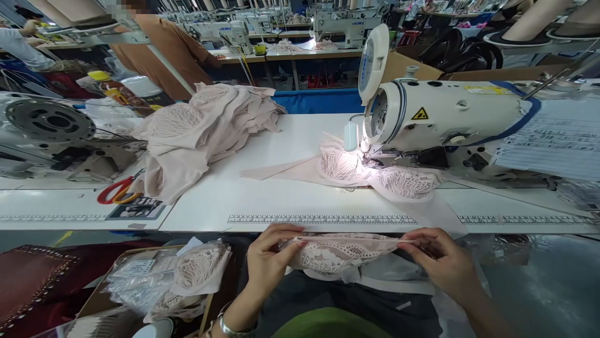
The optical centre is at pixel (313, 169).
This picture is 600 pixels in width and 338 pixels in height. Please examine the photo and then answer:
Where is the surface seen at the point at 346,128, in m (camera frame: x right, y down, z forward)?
(0.067, -0.111, 0.301)

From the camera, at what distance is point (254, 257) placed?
0.22 m

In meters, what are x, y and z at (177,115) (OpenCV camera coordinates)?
(-0.299, -0.155, 0.324)

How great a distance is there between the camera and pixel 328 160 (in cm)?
39.9

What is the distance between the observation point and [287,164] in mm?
405

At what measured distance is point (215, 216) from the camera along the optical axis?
320mm

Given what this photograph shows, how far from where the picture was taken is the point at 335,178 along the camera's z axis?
36.8 centimetres

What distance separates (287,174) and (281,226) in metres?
0.17

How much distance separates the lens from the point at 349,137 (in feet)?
0.95

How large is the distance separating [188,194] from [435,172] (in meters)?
0.60

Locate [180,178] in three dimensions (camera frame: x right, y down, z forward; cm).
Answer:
(-33.4, 3.3, 36.9)

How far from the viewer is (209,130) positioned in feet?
1.14

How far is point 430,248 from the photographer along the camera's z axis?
0.25m

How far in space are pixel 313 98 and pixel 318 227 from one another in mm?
788

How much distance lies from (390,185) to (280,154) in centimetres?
30.5

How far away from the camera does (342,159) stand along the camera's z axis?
379 mm

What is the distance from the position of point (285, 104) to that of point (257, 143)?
1.495 ft

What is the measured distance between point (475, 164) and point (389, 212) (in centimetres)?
25.1
